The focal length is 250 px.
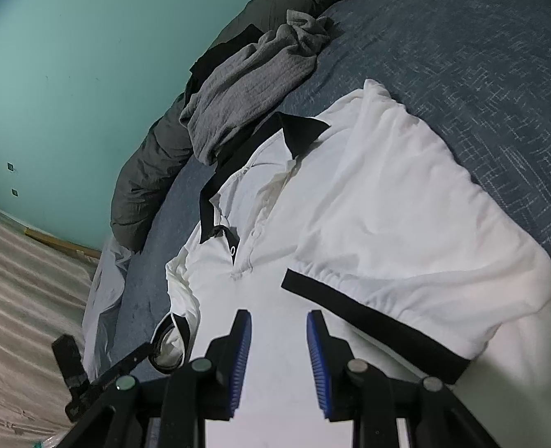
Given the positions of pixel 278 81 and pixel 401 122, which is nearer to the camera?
pixel 401 122

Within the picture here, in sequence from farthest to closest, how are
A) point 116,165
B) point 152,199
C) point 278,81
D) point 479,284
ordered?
point 116,165
point 152,199
point 278,81
point 479,284

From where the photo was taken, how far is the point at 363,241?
0.16 m

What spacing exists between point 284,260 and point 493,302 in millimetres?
172

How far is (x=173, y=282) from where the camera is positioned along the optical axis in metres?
0.42

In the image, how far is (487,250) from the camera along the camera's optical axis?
3.69 inches

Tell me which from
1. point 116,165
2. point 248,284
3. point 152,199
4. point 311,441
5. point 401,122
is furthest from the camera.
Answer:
point 116,165

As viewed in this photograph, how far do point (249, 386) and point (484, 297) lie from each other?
197mm

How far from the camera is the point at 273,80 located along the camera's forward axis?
402 millimetres

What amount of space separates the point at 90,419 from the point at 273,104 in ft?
1.56

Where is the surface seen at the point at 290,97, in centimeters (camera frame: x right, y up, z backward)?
(2.5, 21.8, -39.7)

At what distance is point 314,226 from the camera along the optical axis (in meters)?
0.21

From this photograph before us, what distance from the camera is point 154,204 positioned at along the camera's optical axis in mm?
916

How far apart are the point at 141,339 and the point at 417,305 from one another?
659mm

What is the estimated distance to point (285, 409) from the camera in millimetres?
151

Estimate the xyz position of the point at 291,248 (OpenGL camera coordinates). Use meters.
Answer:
(0.014, -0.021, -0.222)

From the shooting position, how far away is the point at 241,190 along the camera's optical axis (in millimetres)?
370

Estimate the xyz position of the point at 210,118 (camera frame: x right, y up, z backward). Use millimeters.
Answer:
(-146, 241, -525)

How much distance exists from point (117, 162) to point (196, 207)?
3.273 ft

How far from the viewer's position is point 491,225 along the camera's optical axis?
9.5cm

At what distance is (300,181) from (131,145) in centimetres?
121.6

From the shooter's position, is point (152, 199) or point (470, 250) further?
point (152, 199)

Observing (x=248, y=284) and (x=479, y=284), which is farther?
(x=248, y=284)
